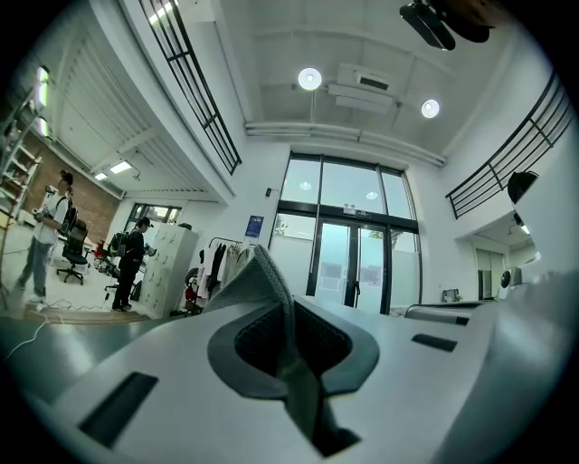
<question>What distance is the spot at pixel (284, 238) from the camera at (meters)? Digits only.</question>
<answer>2.900</answer>
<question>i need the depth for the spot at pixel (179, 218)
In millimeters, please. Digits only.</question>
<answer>2910</answer>
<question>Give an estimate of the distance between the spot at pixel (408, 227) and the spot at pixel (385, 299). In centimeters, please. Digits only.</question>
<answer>178.1</answer>
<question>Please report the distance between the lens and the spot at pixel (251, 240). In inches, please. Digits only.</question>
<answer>102.1</answer>
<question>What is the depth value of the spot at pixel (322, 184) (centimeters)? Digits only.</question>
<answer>329.1</answer>
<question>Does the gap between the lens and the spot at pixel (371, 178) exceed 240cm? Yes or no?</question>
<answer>yes</answer>
